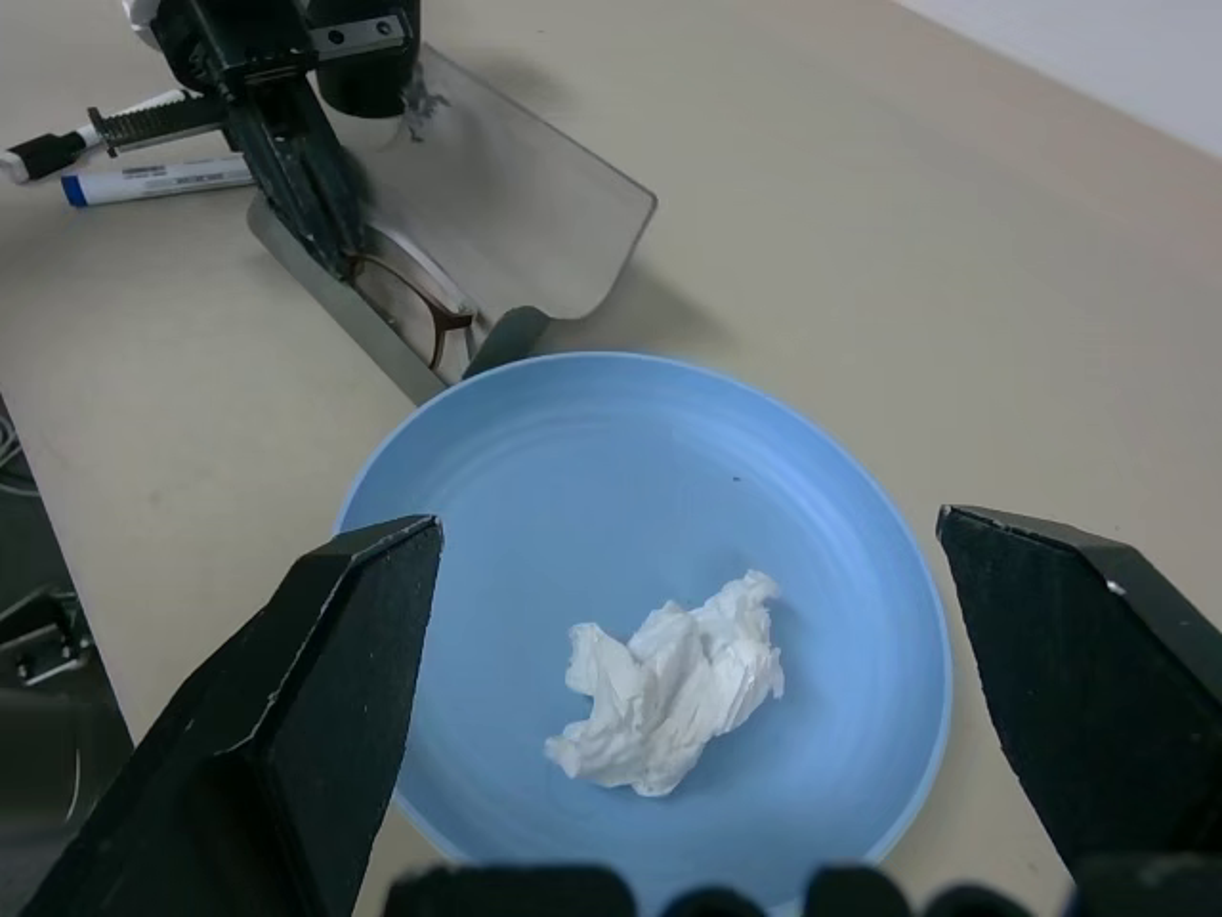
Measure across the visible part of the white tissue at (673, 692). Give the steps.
Physical size ≈ 6.0 cm
Opposite edges: (566, 726), (778, 660)
Size in pixels = √((778 − 566)² + (726 − 660)²) = 222 px
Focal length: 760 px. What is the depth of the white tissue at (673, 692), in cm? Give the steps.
Depth = focal length × physical size / size in pixels = 760 × 6.0 / 222 = 20.5 cm
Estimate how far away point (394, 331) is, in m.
0.301
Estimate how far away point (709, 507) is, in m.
0.276
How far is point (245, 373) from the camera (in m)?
0.301
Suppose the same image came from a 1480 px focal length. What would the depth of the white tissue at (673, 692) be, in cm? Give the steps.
Depth = focal length × physical size / size in pixels = 1480 × 6.0 / 222 = 40.0 cm
